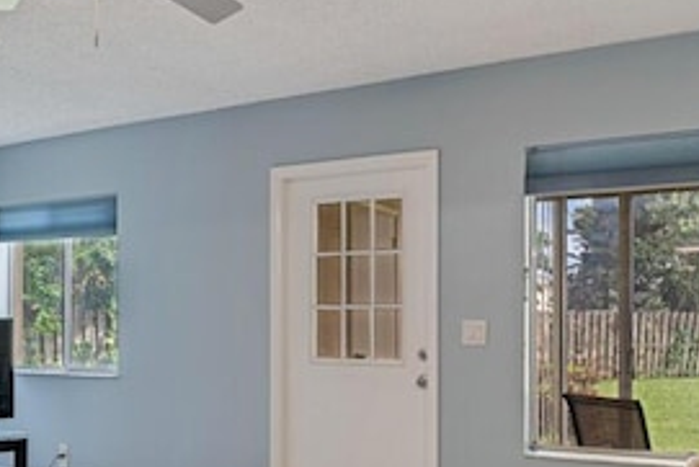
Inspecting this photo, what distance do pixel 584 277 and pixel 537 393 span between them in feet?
2.01

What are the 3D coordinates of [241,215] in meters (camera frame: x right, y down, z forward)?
(-0.63, -0.08, 4.16)

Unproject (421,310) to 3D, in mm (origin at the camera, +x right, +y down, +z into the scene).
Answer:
(383, 424, 3653)

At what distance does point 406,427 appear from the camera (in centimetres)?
363

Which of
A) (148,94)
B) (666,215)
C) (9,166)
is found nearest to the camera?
(666,215)

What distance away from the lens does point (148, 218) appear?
4.45 meters

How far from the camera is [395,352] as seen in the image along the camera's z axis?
3733 mm

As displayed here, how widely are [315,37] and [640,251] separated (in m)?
1.80

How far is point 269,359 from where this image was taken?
3955mm

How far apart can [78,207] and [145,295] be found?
84cm

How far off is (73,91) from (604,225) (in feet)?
9.46

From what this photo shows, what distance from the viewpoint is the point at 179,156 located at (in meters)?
4.40

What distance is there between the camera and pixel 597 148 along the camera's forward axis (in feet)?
10.9

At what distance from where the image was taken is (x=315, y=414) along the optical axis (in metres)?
3.88

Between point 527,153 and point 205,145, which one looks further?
point 205,145

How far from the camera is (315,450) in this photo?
12.6 feet

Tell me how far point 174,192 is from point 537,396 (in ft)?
8.12

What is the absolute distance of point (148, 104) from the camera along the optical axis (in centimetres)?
421

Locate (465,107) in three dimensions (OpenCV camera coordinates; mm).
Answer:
(587, -611, 3602)

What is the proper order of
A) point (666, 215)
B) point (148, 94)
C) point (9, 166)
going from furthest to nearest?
point (9, 166) → point (148, 94) → point (666, 215)

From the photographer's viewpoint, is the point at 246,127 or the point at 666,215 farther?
the point at 246,127

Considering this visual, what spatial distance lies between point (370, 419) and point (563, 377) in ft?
3.44
